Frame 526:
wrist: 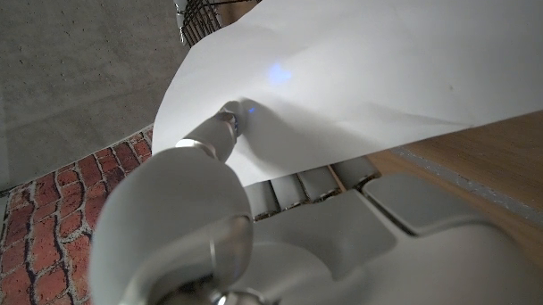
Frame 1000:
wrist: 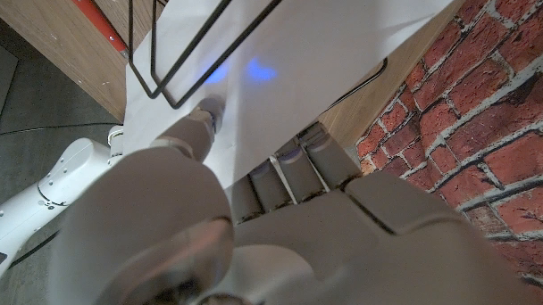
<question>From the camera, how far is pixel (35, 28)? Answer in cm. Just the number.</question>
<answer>26.7</answer>
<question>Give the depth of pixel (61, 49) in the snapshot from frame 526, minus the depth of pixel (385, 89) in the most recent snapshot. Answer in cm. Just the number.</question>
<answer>9.3</answer>
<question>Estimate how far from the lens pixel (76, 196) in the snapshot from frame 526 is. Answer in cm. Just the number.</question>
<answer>69.4</answer>
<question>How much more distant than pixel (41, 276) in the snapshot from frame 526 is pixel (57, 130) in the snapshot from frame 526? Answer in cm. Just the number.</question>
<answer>23.8</answer>
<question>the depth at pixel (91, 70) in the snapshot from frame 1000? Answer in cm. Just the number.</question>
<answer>33.0</answer>
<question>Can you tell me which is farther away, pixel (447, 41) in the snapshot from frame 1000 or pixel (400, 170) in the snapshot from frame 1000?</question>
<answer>pixel (400, 170) in the snapshot from frame 1000</answer>
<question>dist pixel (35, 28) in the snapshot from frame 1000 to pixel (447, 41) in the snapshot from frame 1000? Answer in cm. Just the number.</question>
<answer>73.2</answer>
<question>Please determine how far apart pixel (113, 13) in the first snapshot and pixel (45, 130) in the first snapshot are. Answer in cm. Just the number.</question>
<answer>47.2</answer>
